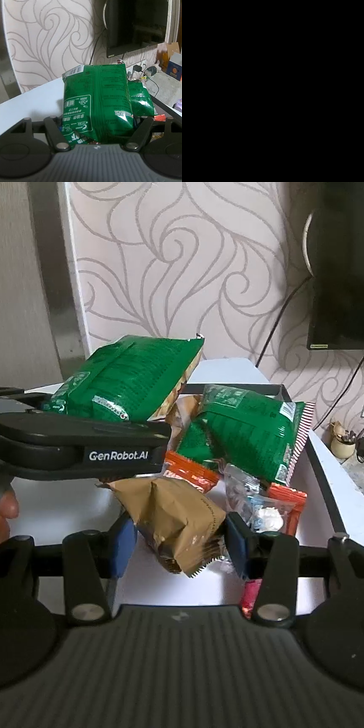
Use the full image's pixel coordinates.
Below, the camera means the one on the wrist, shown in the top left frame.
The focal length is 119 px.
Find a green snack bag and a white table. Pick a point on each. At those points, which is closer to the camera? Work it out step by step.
Green snack bag: pixel (96, 99), depth ≈ 10.7 cm
White table: pixel (15, 106), depth ≈ 29.1 cm
Depths: 10.7 < 29.1
Closer: green snack bag
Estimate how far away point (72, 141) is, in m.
0.091
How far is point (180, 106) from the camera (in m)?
1.313
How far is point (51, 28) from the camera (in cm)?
44.0
